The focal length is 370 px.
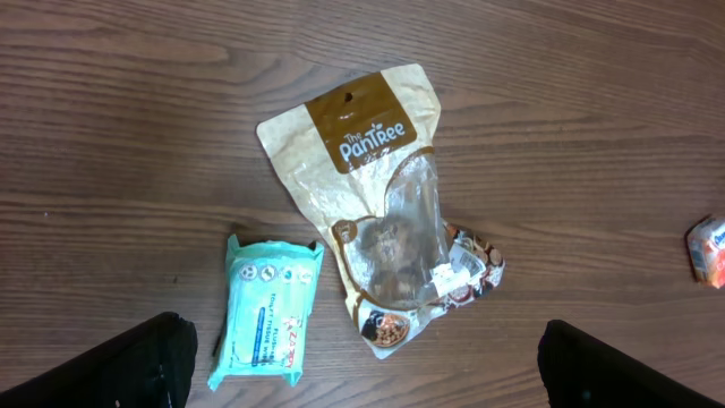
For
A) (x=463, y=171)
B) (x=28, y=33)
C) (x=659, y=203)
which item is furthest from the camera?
(x=659, y=203)

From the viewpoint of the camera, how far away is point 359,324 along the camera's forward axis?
12.61 inches

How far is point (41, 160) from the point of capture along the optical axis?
25.7cm

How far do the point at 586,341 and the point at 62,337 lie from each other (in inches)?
13.75

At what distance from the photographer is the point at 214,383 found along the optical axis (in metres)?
0.290

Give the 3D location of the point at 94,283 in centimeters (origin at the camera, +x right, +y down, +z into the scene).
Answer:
(-20.6, 6.0, 27.8)

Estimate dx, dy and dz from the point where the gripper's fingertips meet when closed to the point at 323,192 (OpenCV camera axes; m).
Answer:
(-0.032, -0.044, 0.200)

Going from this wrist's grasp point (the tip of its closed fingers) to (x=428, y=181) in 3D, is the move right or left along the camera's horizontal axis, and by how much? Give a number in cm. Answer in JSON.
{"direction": "right", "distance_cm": 5.4}

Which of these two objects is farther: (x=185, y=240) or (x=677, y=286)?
(x=677, y=286)

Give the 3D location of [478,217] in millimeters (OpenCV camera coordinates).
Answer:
(113, 12, 365)

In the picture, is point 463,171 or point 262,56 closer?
point 262,56

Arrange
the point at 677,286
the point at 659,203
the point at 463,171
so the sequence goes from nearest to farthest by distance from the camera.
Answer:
the point at 463,171
the point at 659,203
the point at 677,286

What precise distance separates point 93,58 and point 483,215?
1.141ft

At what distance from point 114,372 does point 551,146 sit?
0.400 m

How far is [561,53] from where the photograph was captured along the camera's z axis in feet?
1.195

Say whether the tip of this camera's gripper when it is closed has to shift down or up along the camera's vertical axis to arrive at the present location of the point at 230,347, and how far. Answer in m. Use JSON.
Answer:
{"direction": "down", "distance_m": 0.077}

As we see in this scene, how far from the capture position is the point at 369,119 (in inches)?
11.33

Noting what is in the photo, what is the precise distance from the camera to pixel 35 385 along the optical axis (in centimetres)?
5.9

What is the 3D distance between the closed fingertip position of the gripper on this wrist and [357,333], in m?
0.266

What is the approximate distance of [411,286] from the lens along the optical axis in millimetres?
312

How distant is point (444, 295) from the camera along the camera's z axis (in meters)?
0.313

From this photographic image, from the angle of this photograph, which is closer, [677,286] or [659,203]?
[659,203]

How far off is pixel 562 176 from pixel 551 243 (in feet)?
0.238

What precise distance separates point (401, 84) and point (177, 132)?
180 millimetres

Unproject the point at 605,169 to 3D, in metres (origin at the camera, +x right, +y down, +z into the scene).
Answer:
(0.266, -0.039, 0.402)

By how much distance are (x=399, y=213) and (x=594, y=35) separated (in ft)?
0.922

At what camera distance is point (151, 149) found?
10.85 inches
